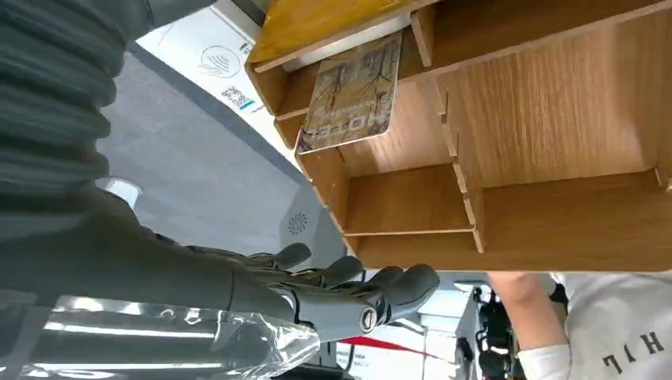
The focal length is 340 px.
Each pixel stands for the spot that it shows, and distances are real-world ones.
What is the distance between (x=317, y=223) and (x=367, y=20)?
1111 mm

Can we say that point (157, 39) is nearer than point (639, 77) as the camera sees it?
No

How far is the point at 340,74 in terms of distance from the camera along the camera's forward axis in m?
0.195

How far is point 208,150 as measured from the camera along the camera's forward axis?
1.990m

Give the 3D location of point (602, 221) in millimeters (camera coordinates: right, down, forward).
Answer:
(155, 17, 197)

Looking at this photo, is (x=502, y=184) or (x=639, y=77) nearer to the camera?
(x=639, y=77)

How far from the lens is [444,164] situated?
0.807 feet

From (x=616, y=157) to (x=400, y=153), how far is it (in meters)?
0.130

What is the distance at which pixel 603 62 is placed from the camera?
0.172 metres

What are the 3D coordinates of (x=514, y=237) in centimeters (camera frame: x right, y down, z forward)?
(11.4, 2.9, 21.9)

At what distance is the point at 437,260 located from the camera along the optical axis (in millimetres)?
239

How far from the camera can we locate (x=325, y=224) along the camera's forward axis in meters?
1.273

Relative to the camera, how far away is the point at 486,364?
1.626 m

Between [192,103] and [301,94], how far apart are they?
1641mm

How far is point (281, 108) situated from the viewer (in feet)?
0.699

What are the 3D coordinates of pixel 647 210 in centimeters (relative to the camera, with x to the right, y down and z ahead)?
(17.3, 1.0, 18.9)

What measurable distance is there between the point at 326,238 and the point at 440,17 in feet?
3.721

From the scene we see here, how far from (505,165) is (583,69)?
7.1 centimetres

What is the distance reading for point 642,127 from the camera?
0.604ft

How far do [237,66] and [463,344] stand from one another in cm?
195.8

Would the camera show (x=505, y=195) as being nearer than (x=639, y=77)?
No
